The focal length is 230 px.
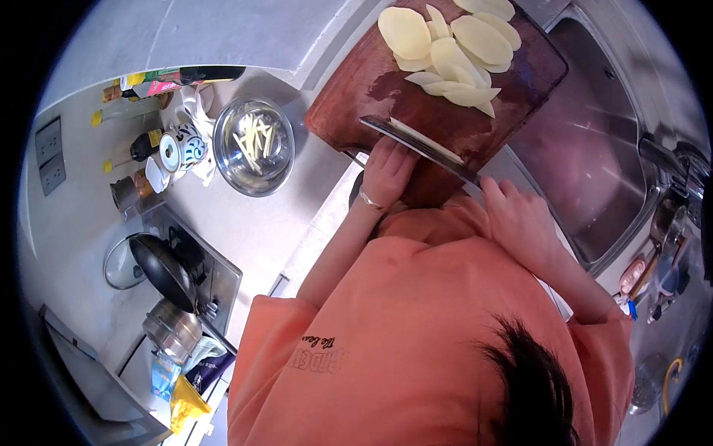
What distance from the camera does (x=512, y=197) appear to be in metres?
0.205

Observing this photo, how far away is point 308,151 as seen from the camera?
1.285 feet

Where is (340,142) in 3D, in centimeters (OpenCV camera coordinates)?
(-2.6, -12.5, 34.5)

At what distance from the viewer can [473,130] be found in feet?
0.948

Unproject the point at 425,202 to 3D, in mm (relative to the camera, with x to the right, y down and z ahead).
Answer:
(110, -32, 356)

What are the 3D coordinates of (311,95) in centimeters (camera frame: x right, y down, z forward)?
(-7.7, -21.3, 33.8)

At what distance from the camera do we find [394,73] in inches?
10.85

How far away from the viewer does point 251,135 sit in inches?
15.34

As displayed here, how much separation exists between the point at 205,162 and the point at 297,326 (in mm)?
437

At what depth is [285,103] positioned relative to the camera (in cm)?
35.0

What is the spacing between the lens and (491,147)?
0.957 feet

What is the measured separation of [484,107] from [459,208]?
167 millimetres

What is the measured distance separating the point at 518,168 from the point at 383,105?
26.0cm

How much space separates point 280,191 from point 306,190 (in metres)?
0.058

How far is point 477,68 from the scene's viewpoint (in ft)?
0.757

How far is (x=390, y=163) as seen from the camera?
11.14 inches
